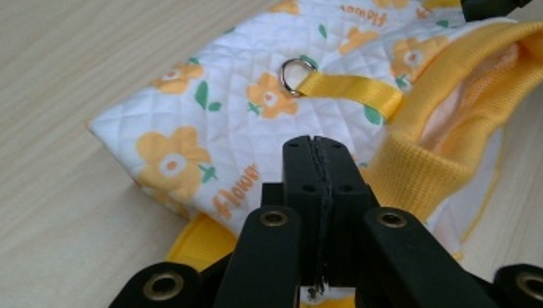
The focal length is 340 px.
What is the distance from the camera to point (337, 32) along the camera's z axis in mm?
195

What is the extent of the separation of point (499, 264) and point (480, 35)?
0.117m

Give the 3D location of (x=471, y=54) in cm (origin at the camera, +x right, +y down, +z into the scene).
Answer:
(7.2, -3.6, 12.1)

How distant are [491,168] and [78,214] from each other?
224 millimetres

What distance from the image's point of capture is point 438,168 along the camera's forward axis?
94 millimetres

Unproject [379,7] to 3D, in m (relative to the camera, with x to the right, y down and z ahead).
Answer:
(0.067, -0.091, 0.207)

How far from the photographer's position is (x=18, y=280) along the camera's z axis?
14.3 centimetres

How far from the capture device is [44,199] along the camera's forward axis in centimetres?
16.1

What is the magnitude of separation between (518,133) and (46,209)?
0.896 ft

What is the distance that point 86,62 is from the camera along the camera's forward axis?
20.4 centimetres

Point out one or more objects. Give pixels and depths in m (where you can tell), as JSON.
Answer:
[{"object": "garment", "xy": [264, 101], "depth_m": 0.169}, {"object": "metal ring", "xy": [292, 76]}]

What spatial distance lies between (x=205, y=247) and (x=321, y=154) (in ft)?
0.254

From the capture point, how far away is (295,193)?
0.256ft

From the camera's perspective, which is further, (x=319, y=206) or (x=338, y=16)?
(x=338, y=16)

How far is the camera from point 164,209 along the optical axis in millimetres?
165

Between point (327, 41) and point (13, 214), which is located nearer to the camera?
point (13, 214)

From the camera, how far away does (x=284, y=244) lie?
64mm

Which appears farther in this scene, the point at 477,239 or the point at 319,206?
the point at 477,239
